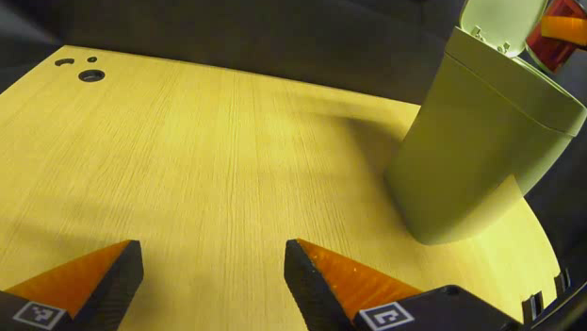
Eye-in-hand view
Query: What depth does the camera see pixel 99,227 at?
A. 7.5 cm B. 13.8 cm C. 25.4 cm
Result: C.
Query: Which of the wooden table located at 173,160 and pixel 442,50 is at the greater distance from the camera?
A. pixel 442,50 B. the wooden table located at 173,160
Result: A.
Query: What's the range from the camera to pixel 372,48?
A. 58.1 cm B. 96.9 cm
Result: A.
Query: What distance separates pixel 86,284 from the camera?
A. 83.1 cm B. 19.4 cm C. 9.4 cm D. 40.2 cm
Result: C.
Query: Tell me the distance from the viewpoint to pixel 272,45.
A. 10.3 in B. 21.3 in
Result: B.
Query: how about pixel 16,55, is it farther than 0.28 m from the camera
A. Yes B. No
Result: A.
